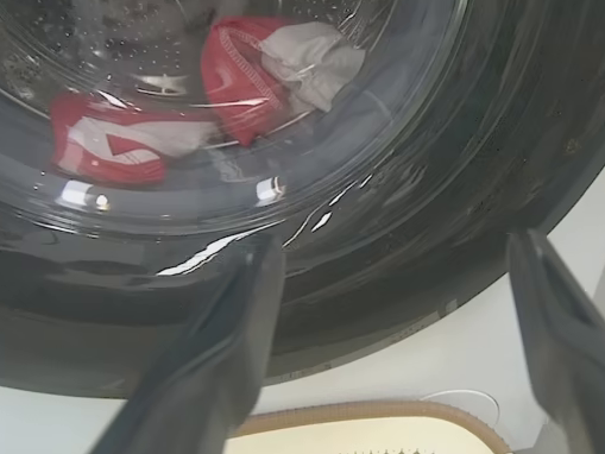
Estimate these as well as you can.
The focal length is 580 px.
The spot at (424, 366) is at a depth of 46 cm.
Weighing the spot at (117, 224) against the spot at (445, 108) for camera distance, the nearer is the spot at (445, 108).
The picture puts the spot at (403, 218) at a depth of 33 cm.
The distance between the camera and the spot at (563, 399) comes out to 7 cm.
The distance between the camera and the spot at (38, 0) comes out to 37 cm.
